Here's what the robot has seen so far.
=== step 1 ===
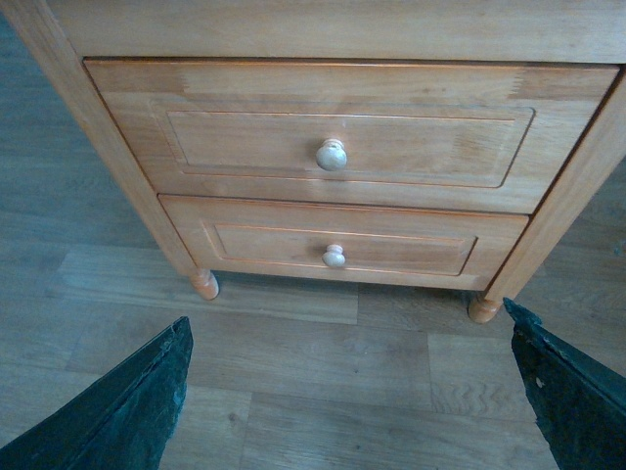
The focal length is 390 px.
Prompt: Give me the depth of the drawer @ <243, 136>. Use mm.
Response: Roughly 324 mm from the viewpoint.

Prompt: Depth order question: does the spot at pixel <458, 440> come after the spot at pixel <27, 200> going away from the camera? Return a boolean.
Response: False

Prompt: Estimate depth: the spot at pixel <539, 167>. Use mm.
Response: The camera is 310 mm from the spot at pixel <539, 167>.

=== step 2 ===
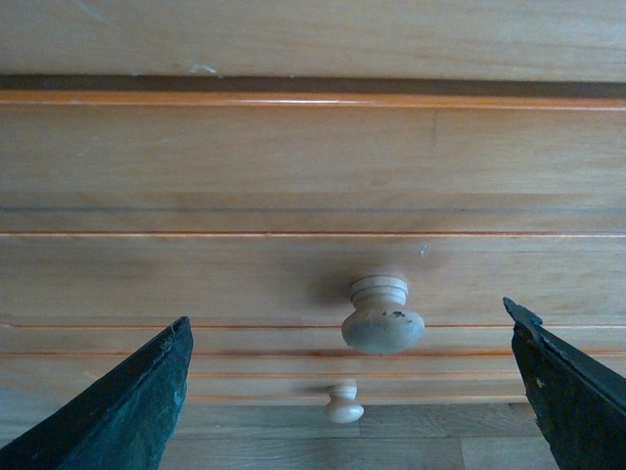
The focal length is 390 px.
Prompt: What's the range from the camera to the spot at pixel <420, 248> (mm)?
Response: About 100 mm.

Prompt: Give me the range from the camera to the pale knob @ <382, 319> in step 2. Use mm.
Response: It's 104 mm away.

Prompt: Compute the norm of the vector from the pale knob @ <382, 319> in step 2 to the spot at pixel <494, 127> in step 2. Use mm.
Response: About 57 mm, straight-line.

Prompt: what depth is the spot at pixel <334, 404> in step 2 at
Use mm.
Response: Estimated at 238 mm.

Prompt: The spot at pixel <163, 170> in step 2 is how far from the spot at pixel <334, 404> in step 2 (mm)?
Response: Close to 205 mm.

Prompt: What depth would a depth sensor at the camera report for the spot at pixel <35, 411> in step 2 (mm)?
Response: Roughly 410 mm.

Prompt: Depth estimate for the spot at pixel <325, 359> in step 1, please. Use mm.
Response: Around 551 mm.

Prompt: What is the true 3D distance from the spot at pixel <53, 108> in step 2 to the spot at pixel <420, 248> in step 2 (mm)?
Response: Around 82 mm.

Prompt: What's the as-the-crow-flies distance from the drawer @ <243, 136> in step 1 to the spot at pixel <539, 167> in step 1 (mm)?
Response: ~241 mm

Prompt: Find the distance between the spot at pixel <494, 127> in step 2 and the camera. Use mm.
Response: The camera is 67 mm from the spot at pixel <494, 127> in step 2.

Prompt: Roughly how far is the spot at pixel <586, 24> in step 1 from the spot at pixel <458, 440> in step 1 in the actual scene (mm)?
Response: They're about 456 mm apart.

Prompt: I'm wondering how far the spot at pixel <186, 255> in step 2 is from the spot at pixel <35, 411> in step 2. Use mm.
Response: Roughly 442 mm in a straight line.

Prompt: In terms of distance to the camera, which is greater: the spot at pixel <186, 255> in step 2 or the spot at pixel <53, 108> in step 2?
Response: The spot at pixel <186, 255> in step 2 is further away.

